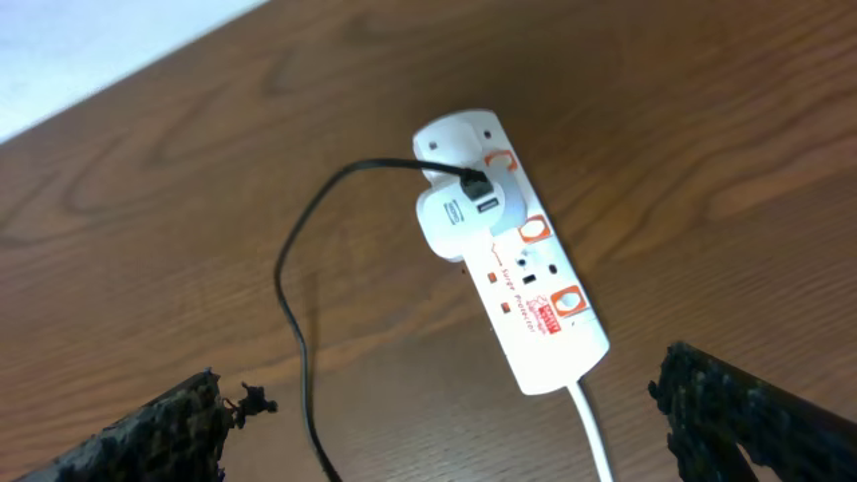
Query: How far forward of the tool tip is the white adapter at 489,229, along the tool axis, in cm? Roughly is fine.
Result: 19 cm along the approach axis.
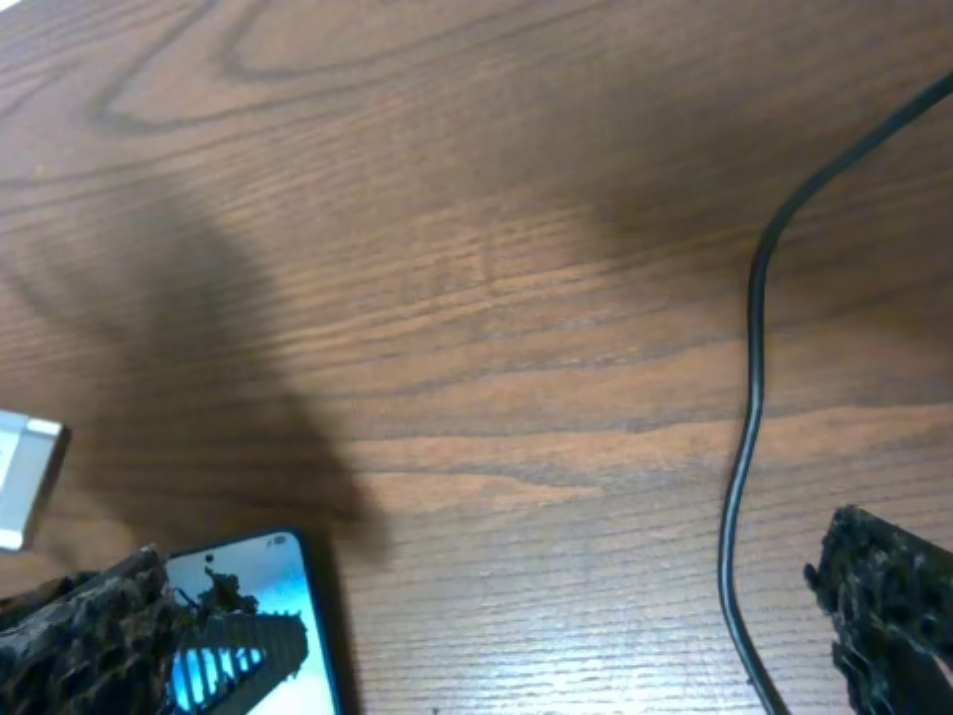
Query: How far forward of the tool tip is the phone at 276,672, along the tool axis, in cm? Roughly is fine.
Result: 8 cm along the approach axis.
